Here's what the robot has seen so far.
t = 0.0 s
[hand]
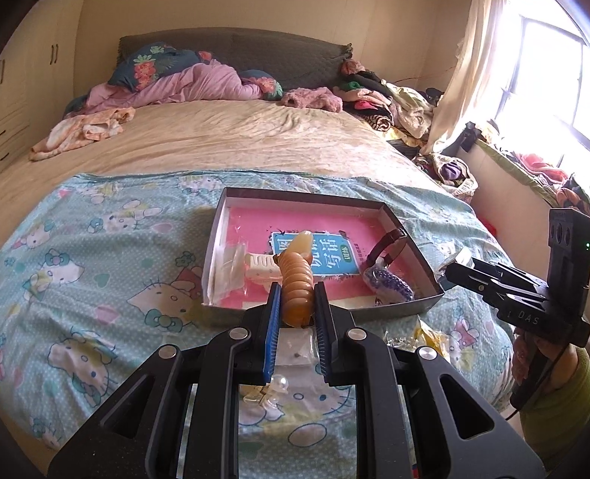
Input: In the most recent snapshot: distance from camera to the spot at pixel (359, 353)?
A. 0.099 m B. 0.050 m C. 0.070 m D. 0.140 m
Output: C.
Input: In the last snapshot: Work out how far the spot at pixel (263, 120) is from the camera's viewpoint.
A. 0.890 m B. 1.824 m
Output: A.
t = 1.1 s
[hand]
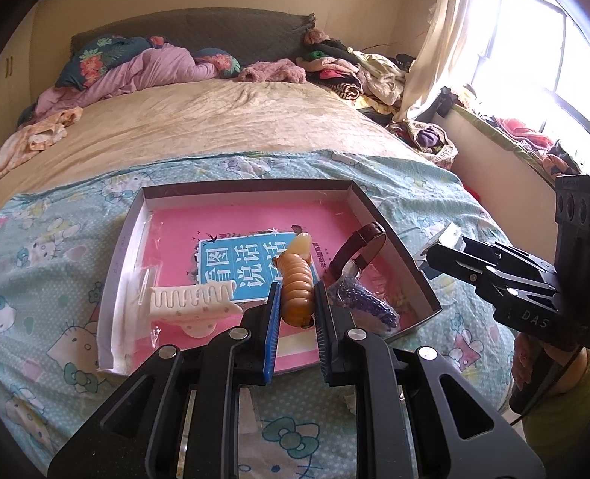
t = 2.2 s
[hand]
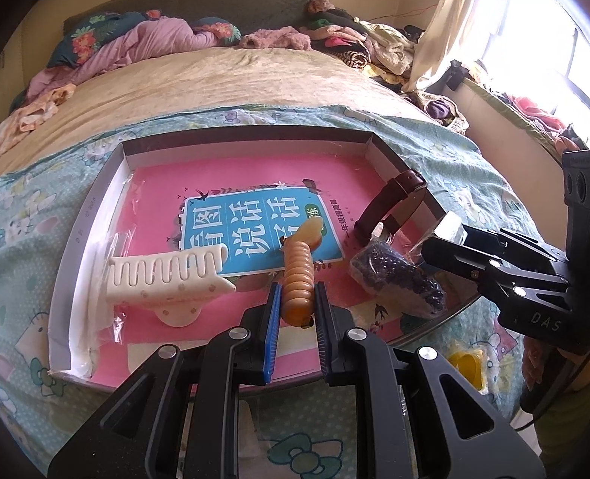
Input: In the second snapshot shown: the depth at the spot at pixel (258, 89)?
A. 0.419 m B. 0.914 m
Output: B.
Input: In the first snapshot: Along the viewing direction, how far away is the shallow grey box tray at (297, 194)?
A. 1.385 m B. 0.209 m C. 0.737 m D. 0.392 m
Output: D.
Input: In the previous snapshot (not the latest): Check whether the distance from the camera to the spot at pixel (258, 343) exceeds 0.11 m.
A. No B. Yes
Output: A.
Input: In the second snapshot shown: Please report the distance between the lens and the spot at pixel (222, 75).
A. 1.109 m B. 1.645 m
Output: A.
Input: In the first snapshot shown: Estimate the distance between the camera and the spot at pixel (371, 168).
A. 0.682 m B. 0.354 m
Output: A.
